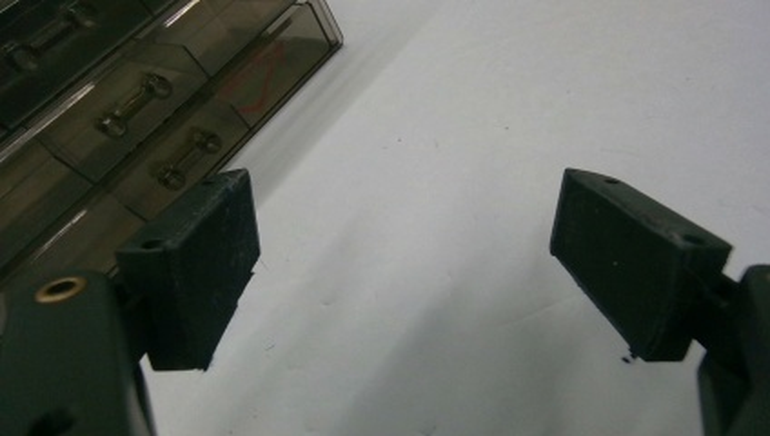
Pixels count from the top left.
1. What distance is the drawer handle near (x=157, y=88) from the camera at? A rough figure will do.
The camera is 17cm from the drawer handle near (x=157, y=88).
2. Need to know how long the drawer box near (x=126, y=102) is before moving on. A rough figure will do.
Probably 7cm.
